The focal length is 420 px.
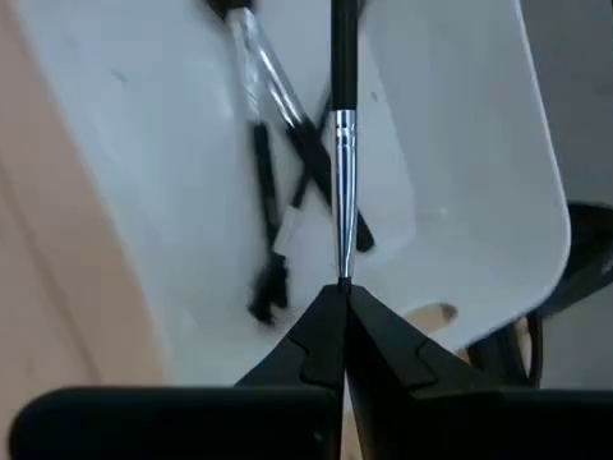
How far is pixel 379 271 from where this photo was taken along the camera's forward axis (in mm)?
196

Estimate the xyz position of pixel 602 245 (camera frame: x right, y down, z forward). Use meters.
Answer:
(0.144, 0.008, 0.200)

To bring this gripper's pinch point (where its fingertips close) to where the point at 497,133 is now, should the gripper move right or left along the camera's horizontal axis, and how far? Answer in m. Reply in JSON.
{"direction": "right", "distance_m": 0.058}

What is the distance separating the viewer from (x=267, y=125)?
17.5 cm

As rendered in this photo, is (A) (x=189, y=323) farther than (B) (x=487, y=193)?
Yes

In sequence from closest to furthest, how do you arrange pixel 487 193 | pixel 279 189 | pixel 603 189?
pixel 487 193 → pixel 279 189 → pixel 603 189

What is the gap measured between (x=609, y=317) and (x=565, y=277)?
1649 mm

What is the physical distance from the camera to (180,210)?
179 millimetres

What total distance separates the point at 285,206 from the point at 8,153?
0.11 metres

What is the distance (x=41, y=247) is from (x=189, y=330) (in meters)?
0.07

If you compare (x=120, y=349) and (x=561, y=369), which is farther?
(x=561, y=369)

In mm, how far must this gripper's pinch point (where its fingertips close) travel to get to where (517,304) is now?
69

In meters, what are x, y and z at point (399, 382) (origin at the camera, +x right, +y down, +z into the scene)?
(0.014, 0.023, 0.061)

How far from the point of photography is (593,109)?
1.37 m

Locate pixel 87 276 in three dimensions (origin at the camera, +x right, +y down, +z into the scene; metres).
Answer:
(-0.092, 0.019, 0.172)

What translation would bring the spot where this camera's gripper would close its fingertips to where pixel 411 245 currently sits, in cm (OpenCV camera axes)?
(4.1, -1.1, 9.2)

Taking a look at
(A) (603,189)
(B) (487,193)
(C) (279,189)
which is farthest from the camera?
(A) (603,189)

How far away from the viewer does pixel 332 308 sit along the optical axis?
0.291 ft

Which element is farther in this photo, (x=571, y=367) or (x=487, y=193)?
(x=571, y=367)

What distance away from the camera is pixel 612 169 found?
142.3 centimetres

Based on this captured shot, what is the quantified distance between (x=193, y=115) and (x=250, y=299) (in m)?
0.08

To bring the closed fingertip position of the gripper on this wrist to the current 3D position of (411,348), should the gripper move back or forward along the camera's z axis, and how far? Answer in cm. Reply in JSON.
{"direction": "back", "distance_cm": 3.9}

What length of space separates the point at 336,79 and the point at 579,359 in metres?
1.73

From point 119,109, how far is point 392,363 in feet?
0.50

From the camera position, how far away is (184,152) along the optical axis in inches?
6.95

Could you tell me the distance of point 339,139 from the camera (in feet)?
0.34

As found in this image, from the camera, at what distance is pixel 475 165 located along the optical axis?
0.530 ft
